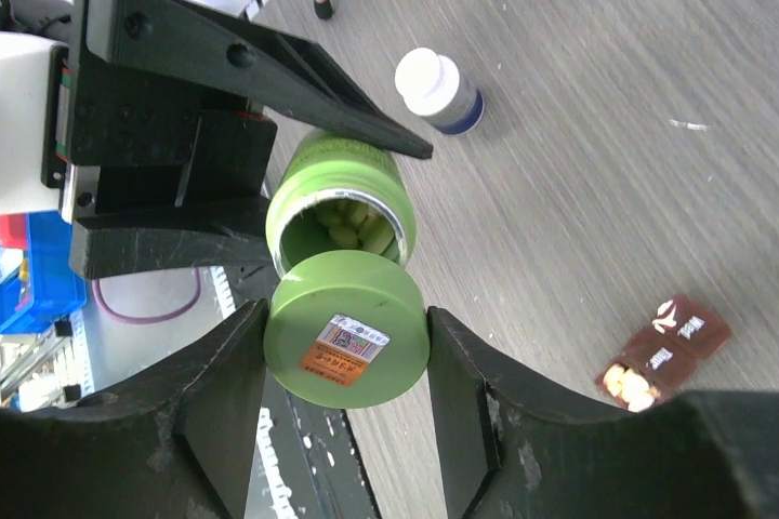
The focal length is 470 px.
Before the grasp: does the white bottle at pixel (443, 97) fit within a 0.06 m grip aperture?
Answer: Yep.
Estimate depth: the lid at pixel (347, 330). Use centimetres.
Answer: 13.0 cm, roughly.
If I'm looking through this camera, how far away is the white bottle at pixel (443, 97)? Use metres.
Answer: About 0.375 m from the camera.
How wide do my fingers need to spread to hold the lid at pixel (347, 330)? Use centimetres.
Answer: About 4.5 cm, judging by the image.
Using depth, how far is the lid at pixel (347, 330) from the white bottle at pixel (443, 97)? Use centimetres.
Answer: About 29.6 cm, straight-line.
